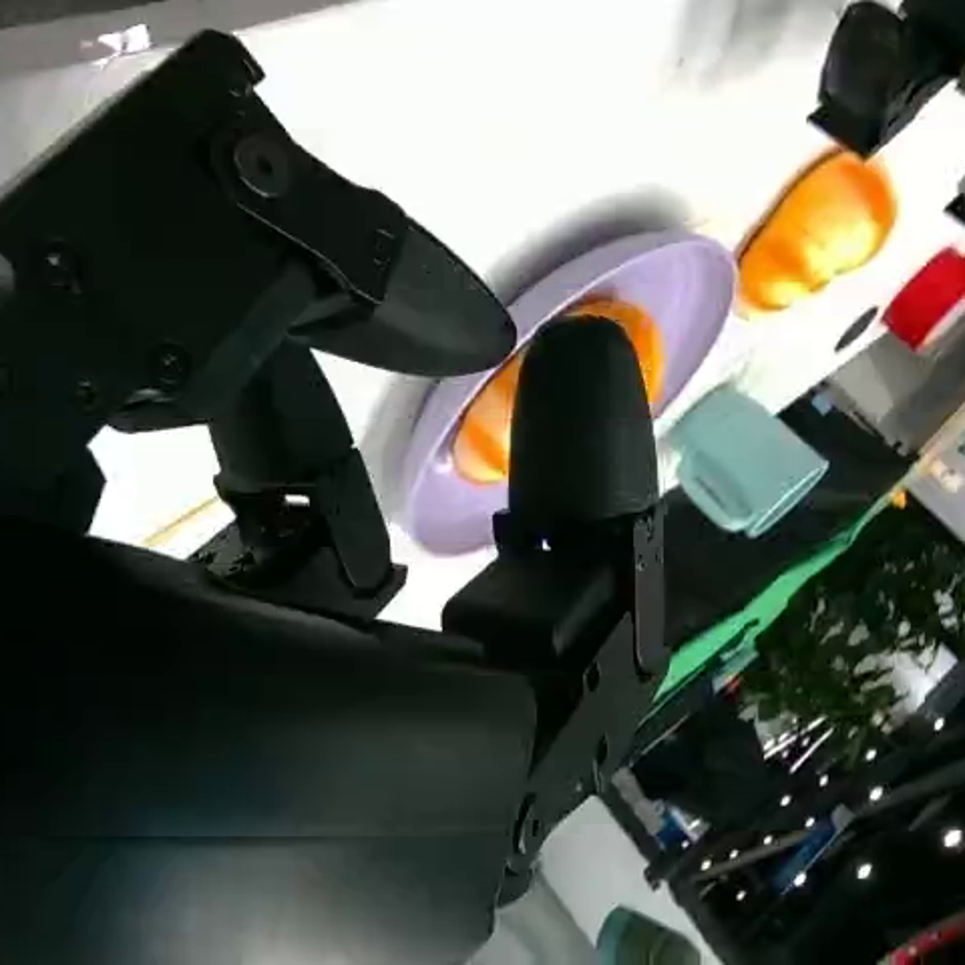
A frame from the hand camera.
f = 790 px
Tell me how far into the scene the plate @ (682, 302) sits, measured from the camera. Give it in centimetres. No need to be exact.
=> approximately 38 cm
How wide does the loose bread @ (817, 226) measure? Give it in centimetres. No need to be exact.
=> approximately 5 cm
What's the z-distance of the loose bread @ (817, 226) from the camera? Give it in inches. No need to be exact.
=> approximately 15 in
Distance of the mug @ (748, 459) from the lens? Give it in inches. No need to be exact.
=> approximately 22 in
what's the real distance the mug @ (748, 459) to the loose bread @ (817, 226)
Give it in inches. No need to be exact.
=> approximately 8 in
